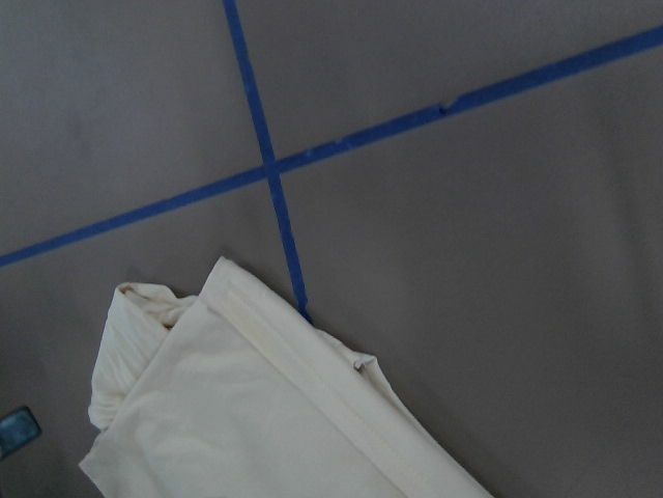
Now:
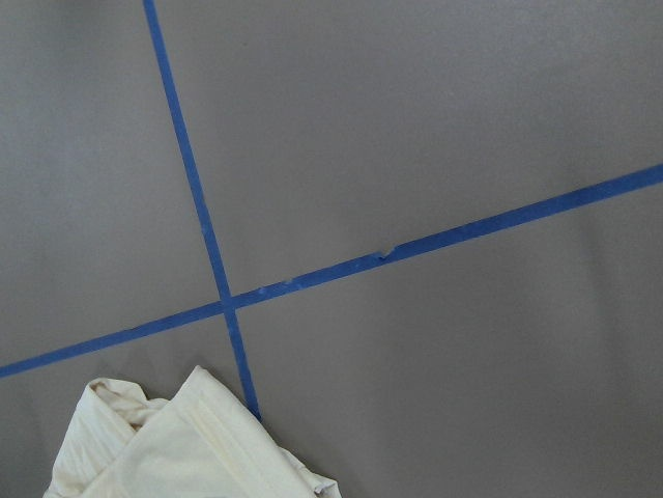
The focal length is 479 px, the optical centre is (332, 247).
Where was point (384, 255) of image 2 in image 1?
[445, 107]
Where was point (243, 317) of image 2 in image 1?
[288, 183]
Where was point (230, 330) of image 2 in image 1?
[273, 196]
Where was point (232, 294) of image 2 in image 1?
[276, 157]
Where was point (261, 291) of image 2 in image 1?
[308, 153]
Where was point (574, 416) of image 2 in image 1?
[646, 274]
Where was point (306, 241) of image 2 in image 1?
[358, 96]
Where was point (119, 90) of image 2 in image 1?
out of view
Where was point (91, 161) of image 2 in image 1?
[127, 22]
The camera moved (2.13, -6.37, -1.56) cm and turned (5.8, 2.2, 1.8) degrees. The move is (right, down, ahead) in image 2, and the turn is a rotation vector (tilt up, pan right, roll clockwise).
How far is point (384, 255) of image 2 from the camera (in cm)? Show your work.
Match in image 1: (445, 107)
Lens distortion: small
With the camera's turn undone = (445, 107) rotated by (-5.8, -2.2, -1.8) degrees = (420, 156)
Shift in y = 156 - 255 = -99 px
Pixels from centre = 156 - 247 = -91 px
Depth = (focal length * move down - pixels from centre * move ahead) / shift = (479 * (-6.37) - (-91) * (-1.56)) / (-99) = (-3051.23 - 141.96) / (-99) = -3193.19 / (-99) = 32.3 cm
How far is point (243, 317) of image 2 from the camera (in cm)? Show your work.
Match in image 1: (288, 183)
Lens distortion: small
With the camera's turn undone = (288, 183) rotated by (-5.8, -2.2, -1.8) degrees = (269, 233)
Shift in y = 233 - 317 = -84 px
Pixels from centre = 233 - 247 = -14 px
Depth = (focal length * move down - pixels from centre * move ahead) / shift = (479 * (-6.37) - (-14) * (-1.56)) / (-84) = (-3051.23 - 21.84) / (-84) = -3073.07 / (-84) = 36.6 cm
